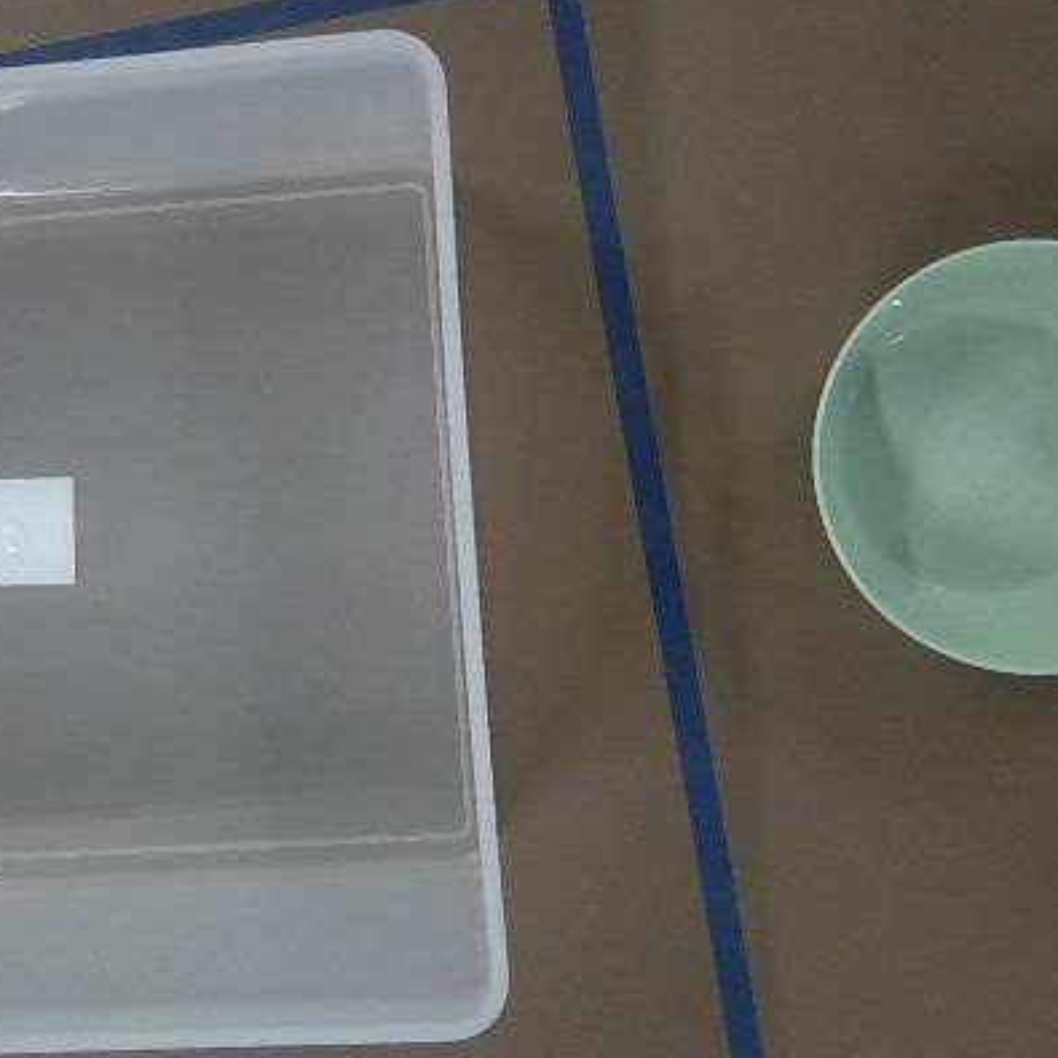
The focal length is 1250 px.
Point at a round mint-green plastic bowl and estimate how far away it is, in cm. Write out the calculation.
Pixel: (1032, 456)
Edges: (1035, 239), (1035, 676)
Span in pixels = 676 − 239 = 437 px
Actual span ≈ 12.1 cm
Distance = focal length × actual span ÷ span in pixels = 1250 × 12.1 ÷ 437 = 34.6 cm
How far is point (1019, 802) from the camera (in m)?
0.380
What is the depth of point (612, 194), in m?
0.392
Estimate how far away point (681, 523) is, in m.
0.389
